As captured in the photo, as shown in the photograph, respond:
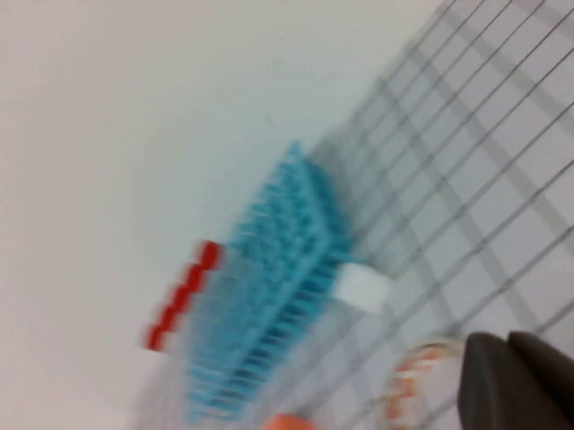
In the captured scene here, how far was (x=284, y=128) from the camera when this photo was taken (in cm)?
56.8

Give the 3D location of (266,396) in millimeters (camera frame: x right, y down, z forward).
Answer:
(-12, 153, 478)

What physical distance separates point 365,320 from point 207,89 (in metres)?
0.279

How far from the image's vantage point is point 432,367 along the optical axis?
1.058 ft

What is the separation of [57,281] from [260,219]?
1.015 ft

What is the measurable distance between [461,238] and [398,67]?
22.7cm

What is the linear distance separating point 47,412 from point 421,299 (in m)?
0.730

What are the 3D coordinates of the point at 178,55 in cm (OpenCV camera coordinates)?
(-9.5, -15.9, 51.1)

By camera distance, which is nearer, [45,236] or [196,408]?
[196,408]

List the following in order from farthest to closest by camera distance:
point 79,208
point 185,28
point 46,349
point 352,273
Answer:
point 46,349 > point 79,208 > point 185,28 > point 352,273

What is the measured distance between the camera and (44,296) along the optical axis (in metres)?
0.699

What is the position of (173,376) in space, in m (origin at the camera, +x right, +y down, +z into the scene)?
(-0.147, 0.211, 0.745)

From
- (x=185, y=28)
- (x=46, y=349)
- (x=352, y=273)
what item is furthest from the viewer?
(x=46, y=349)

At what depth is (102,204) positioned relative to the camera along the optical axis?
61.4 centimetres

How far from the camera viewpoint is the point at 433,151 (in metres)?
0.412

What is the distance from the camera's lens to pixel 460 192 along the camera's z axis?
0.368 metres

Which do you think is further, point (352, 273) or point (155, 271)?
point (155, 271)

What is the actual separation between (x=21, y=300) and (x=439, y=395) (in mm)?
574

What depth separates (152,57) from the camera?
0.511 m

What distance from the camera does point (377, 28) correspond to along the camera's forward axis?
0.507m

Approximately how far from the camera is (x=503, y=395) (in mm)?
85

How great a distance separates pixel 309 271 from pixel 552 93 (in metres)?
0.208

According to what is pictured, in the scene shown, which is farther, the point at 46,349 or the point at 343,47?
the point at 46,349
